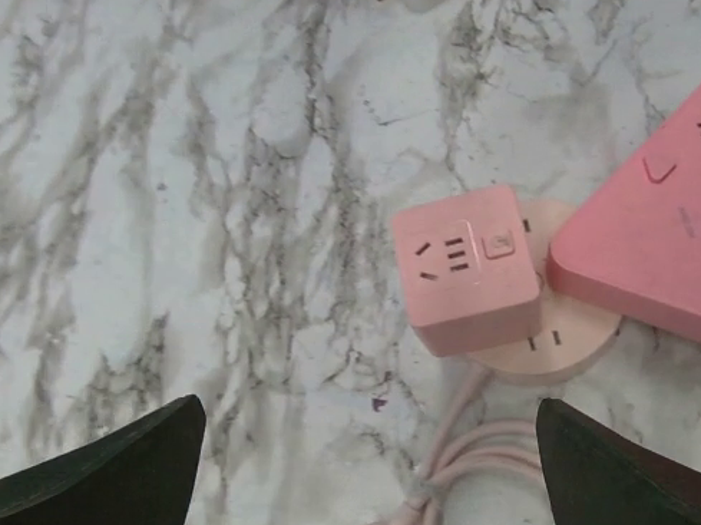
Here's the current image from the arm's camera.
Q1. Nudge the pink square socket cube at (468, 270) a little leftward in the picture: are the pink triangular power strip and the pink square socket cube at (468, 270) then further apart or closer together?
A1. further apart

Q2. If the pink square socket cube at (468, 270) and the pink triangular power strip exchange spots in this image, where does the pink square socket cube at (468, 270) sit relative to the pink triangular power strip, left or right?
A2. right

